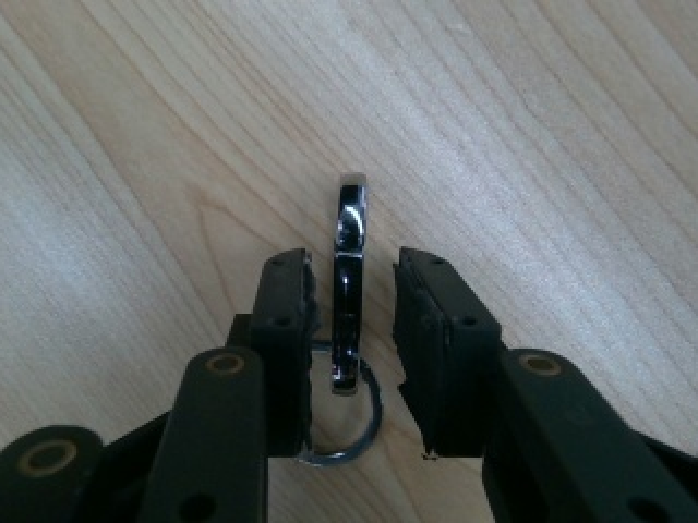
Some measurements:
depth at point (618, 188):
12 cm
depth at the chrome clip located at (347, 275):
9 cm
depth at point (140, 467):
6 cm
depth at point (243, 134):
11 cm
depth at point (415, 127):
12 cm
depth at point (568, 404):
6 cm
